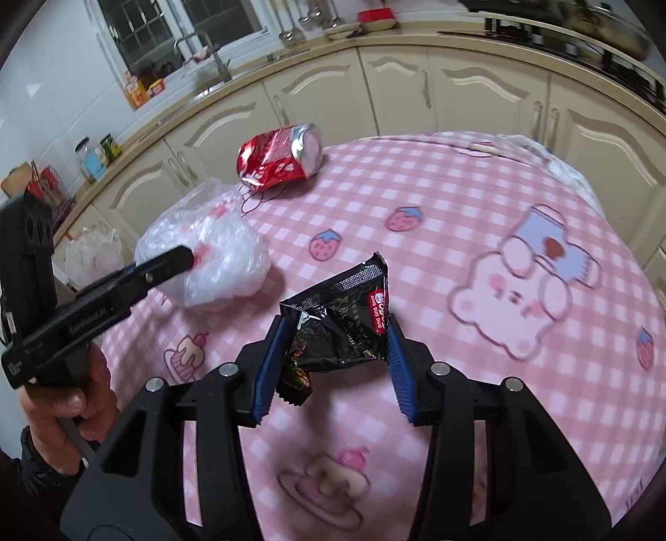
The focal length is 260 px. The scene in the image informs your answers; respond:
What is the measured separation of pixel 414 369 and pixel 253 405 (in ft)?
0.18

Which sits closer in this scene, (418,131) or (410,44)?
(410,44)

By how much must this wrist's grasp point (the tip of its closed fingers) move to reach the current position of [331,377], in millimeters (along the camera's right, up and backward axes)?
(-3, -34, -9)

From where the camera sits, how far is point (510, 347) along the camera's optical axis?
0.12 metres

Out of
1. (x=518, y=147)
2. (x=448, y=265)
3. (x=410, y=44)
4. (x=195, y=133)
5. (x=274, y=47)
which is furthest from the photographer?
(x=274, y=47)

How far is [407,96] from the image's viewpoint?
0.80 meters

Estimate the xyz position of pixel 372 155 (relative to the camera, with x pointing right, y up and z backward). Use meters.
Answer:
(0.042, 0.112, -0.268)

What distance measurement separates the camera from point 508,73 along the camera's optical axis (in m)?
0.39

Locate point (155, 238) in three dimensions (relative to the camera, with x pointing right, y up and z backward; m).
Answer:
(-0.142, 0.014, -0.168)

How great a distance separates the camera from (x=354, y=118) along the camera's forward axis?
1.06 meters

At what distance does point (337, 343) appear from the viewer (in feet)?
0.36

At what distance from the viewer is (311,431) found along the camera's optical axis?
0.12 meters

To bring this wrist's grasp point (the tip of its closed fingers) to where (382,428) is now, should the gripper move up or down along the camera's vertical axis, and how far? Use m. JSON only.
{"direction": "down", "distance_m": 0.054}

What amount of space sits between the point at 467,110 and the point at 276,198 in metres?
0.68

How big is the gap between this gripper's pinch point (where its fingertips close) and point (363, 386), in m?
0.04

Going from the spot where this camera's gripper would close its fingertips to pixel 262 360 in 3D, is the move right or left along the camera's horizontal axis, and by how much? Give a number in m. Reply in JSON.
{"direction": "left", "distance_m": 0.027}

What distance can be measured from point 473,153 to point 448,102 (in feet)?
1.98

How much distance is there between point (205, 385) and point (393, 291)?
0.412 feet

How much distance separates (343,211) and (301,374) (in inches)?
5.89

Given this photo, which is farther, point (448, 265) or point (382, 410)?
point (448, 265)

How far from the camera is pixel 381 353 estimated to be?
0.358ft

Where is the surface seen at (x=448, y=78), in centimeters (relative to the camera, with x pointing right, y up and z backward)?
(34.2, 53.3, -57.9)

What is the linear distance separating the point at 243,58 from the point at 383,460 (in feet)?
5.48

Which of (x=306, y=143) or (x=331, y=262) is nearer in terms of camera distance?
(x=331, y=262)

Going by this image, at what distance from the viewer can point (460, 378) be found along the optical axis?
0.07 m

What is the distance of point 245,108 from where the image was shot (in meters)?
0.82

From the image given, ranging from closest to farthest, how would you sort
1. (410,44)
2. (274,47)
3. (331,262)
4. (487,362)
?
1. (487,362)
2. (331,262)
3. (410,44)
4. (274,47)
